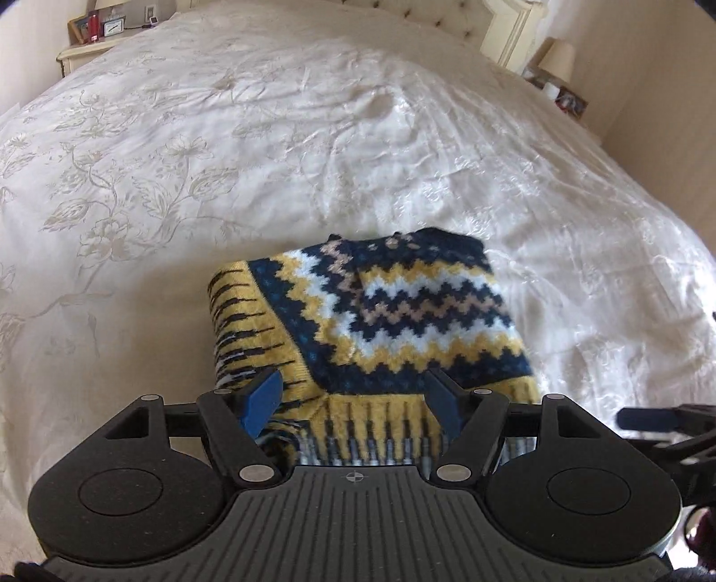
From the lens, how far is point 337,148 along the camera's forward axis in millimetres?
391

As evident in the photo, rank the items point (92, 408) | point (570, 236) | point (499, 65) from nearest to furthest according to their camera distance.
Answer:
point (92, 408), point (570, 236), point (499, 65)

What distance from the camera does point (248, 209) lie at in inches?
11.45

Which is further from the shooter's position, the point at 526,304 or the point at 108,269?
the point at 526,304

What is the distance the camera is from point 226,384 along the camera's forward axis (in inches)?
6.48

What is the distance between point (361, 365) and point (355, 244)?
0.104 meters

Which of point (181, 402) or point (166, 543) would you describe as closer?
point (166, 543)

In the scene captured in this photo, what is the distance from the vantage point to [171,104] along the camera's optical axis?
0.387m

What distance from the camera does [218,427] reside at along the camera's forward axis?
7.7cm

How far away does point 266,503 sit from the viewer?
52 mm

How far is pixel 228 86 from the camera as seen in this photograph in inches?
18.02

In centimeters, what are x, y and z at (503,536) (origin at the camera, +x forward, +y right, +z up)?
(4.3, 2.6, -4.1)

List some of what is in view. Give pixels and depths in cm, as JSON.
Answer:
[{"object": "cream bedspread", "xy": [313, 134], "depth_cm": 40.1}]

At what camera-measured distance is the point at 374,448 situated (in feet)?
0.537

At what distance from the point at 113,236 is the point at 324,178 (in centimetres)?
22.6

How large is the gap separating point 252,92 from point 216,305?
1.472ft

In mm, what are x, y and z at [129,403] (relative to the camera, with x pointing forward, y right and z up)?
(165, -140, -62)

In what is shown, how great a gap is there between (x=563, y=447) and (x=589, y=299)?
365mm
